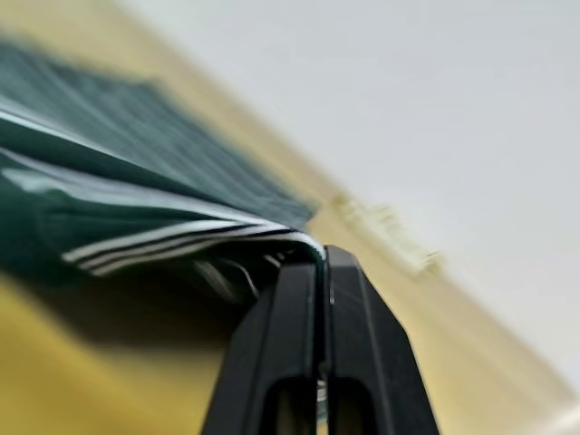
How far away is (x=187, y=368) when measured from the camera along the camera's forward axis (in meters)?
0.112

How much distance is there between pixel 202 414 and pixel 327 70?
59.2 centimetres

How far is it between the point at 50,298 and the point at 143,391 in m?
0.059

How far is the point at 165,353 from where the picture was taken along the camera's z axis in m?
0.117

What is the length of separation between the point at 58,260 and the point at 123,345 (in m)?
0.048

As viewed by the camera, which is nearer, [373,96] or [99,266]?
[99,266]

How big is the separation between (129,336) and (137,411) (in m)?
0.032

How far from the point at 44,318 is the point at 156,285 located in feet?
0.149

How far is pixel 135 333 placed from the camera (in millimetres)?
130

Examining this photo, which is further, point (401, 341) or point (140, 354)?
point (140, 354)

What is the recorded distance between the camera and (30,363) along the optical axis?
0.105m

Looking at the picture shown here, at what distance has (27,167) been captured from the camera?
135mm

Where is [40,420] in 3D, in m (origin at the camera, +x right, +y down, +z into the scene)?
(-0.100, 0.075, 0.106)

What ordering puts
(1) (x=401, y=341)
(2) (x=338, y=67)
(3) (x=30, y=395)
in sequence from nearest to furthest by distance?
(1) (x=401, y=341)
(3) (x=30, y=395)
(2) (x=338, y=67)

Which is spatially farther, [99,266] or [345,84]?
[345,84]

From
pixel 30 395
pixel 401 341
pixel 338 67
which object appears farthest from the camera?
pixel 338 67

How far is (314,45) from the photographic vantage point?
20.96 inches

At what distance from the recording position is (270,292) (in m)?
0.073

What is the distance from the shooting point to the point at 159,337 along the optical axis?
0.393 ft

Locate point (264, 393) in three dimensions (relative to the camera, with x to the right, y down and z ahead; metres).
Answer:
(-0.006, 0.037, 0.062)

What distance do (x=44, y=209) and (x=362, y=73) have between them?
56.3 cm

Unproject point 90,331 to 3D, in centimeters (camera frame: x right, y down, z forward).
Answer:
(-9.0, 4.4, 12.2)

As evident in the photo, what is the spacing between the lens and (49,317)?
11.3cm
